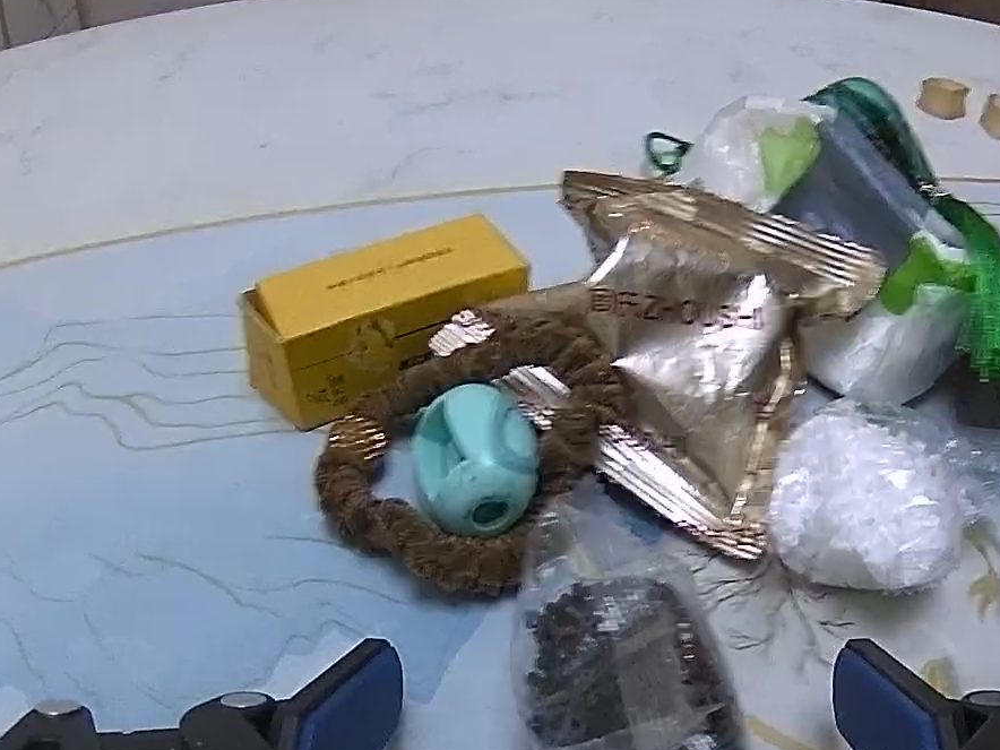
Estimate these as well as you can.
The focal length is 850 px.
* **the yellow box at (334, 327) depth value:** 19.8 cm.
* **the yellow box at (334, 327) max extent:** 7.9 cm.
